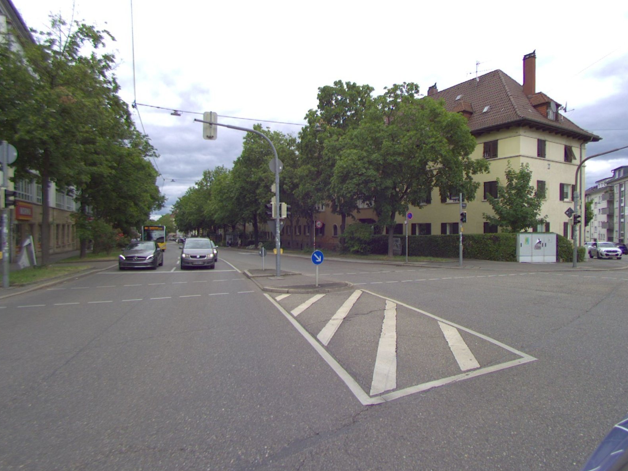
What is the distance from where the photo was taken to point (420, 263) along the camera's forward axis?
22532mm

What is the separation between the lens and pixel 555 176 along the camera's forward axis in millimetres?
29233

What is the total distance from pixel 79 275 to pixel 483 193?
86.9ft

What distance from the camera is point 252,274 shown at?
51.3ft

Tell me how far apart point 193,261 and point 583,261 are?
22.0 metres

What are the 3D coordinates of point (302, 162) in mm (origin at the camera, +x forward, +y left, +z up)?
(38199, 1125, 6861)

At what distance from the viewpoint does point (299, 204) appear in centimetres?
4097

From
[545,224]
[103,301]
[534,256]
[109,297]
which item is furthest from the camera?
[545,224]

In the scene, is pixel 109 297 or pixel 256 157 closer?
pixel 109 297

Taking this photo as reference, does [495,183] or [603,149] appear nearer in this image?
[603,149]

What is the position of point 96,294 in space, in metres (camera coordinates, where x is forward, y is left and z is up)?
(10.92, 6.05, -1.56)

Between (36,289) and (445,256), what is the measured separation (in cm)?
2347

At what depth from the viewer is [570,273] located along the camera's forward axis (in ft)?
55.6

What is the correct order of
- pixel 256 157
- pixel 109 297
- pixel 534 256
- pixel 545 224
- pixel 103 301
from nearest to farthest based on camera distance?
pixel 103 301, pixel 109 297, pixel 534 256, pixel 545 224, pixel 256 157

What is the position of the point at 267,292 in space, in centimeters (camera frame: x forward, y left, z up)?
(1090, 128, -152)

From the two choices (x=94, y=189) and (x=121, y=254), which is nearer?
(x=121, y=254)

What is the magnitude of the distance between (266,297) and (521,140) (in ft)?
79.7

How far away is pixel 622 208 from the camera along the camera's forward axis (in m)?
73.5

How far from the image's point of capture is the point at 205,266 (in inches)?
865

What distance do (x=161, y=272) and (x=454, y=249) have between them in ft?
64.0

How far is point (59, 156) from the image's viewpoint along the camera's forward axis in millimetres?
16458

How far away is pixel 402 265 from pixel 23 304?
58.3 feet

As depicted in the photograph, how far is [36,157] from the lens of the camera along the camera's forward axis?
666 inches
